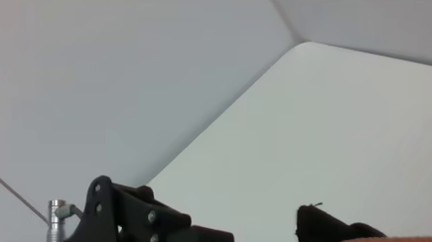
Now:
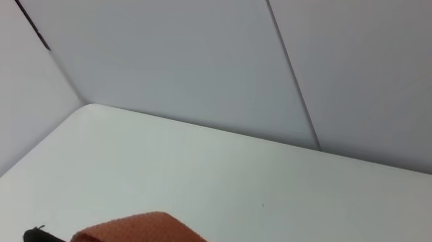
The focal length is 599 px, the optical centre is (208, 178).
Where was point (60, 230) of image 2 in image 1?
[271, 178]
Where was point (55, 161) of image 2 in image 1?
[266, 103]
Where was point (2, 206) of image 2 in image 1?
[215, 149]
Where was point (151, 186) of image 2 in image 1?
[371, 136]
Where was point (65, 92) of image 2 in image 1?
[278, 29]
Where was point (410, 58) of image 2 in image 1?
out of view
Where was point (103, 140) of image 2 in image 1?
[318, 81]
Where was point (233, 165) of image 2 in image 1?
out of view
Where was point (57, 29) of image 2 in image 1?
out of view
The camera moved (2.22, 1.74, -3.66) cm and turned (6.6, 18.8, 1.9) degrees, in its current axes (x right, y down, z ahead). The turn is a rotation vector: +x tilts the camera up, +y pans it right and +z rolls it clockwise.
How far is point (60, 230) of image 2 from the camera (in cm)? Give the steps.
Same point in image 1: (271, 178)
Lens distortion: small
Corrected for the turn = (271, 178) rotated by (-6.6, -18.8, -1.9) degrees = (73, 250)
Parallax in y = 250 − 230 = 20 px
Pixels from centre = 250 − 178 = 72 px
Depth = (focal length × move down − pixels from centre × move ahead) / parallax = (599 × 1.74 − 72 × (-3.66)) / 20 = (1042.26 − (-263.52)) / 20 = 1305.78 / 20 = 65.3 cm
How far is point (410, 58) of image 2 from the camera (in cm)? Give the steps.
Same point in image 1: out of view, so can't triangulate
Depth by eye ≈ 41.3 cm
